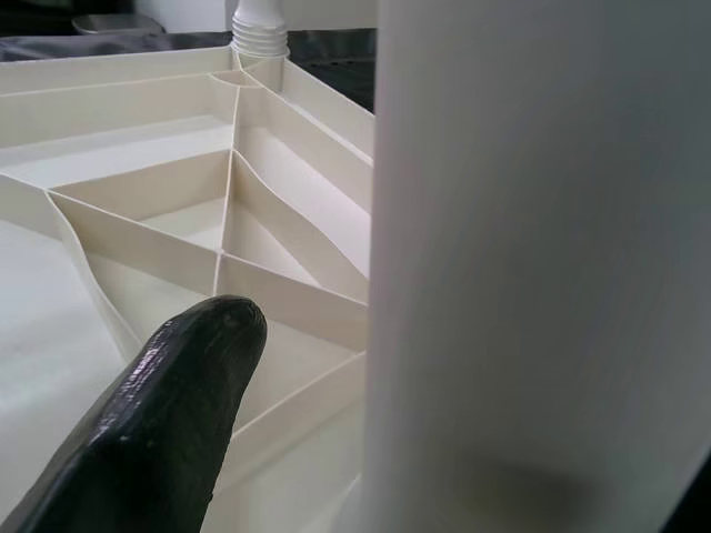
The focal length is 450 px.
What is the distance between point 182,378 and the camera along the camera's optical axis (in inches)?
2.60

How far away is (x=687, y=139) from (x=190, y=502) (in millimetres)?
75

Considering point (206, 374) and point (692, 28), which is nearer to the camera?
point (692, 28)

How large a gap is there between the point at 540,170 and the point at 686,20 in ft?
0.05

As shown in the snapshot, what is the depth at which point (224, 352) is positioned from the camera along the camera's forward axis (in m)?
0.08

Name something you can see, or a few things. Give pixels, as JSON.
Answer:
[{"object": "white leg", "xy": [534, 268]}]

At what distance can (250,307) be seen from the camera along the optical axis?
9.3cm

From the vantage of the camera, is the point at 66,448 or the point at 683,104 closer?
the point at 683,104

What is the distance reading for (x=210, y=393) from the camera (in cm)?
7.0

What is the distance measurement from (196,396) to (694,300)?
0.06 m

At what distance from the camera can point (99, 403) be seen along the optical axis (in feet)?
0.21

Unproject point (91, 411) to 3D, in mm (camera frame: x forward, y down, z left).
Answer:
(62, 21, 36)

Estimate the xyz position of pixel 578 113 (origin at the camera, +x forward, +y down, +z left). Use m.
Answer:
(0.041, -0.013, -0.020)

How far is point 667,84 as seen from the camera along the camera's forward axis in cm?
3.7

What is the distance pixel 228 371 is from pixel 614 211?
2.43 inches

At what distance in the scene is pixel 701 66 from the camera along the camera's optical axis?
0.118 ft

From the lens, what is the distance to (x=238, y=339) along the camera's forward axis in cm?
8.1
